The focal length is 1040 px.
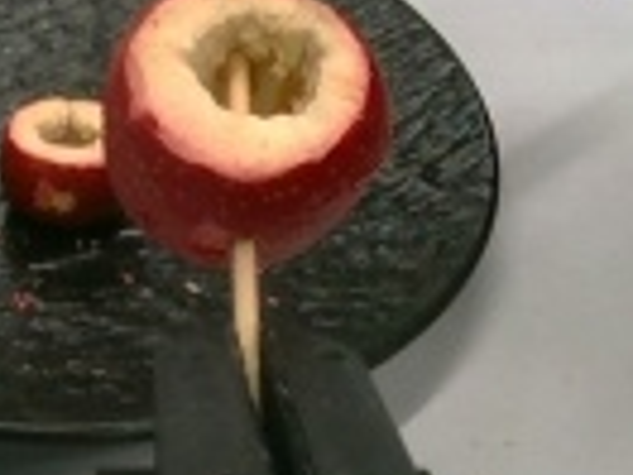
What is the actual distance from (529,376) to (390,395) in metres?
0.033

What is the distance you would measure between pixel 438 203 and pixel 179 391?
149 mm

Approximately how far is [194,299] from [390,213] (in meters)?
0.052

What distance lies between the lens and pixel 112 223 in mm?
222

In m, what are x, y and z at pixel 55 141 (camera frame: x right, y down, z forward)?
(-0.056, -0.020, 0.219)

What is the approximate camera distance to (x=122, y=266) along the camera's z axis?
0.695 feet

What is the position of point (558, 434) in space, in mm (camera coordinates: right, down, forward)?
(48, 41, 220)

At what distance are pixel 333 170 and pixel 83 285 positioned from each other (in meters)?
0.121

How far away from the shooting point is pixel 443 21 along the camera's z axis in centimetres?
34.0

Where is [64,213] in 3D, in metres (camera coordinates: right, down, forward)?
(-0.052, -0.005, 0.211)

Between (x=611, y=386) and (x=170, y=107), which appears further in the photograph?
(x=611, y=386)

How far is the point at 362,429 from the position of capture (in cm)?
8.7

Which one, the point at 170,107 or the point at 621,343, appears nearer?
the point at 170,107

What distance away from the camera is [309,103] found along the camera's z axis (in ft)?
0.309

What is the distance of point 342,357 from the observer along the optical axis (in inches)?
3.99

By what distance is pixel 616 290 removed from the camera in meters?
0.259

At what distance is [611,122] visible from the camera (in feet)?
1.036

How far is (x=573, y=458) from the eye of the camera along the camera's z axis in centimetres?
21.6

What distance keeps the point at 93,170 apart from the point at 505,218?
110 mm

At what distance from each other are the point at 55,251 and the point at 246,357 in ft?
0.389
